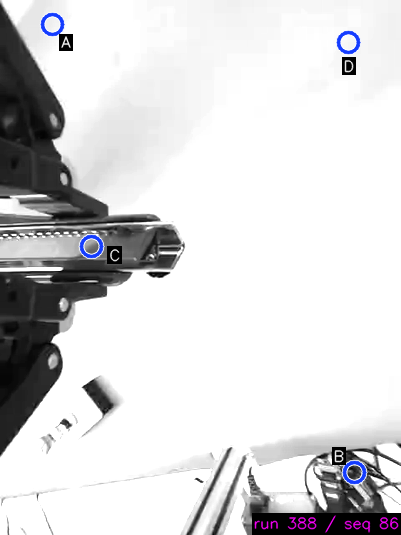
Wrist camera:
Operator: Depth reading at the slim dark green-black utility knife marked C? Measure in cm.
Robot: 14.0 centimeters
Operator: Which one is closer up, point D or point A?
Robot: point D
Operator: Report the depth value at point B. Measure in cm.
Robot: 46.7 centimeters
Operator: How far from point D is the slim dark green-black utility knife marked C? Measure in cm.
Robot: 40.7 centimeters
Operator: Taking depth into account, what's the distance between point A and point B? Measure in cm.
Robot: 83.7 centimeters
